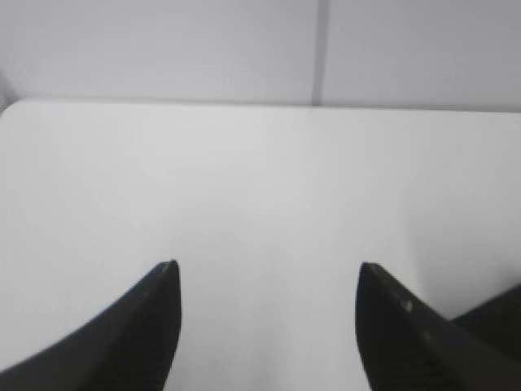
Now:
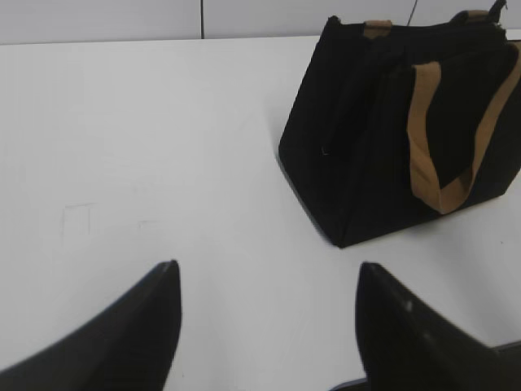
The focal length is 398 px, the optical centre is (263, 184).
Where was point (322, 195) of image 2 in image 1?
out of view
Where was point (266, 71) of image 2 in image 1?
[385, 127]
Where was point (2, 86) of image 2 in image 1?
[45, 116]
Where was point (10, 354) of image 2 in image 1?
out of view
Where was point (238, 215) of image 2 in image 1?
out of view
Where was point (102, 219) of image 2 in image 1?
hidden
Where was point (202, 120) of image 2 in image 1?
[285, 204]
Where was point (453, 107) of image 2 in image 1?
out of view
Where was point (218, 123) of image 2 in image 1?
[307, 213]
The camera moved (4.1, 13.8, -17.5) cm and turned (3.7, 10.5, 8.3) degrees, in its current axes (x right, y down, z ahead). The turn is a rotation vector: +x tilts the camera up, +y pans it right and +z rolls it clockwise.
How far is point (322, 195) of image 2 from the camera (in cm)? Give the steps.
Match in image 1: out of view, so can't triangulate
Depth ~ 41.1 cm
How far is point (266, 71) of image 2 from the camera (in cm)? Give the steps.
Match in image 1: (385, 127)
Lens distortion: small
With the camera's turn undone = (385, 127) rotated by (-3.7, -10.5, -8.3) degrees = (301, 143)
Shift in y = 143 - 71 = 72 px
Pixels from centre = 143 - 184 = -41 px
Depth = (focal length * move down - pixels from centre * move ahead) / shift = (398 * 13.8 - (-41) * (-17.5)) / 72 = (5492.4 - 717.5) / 72 = 4774.9 / 72 = 66.3 cm
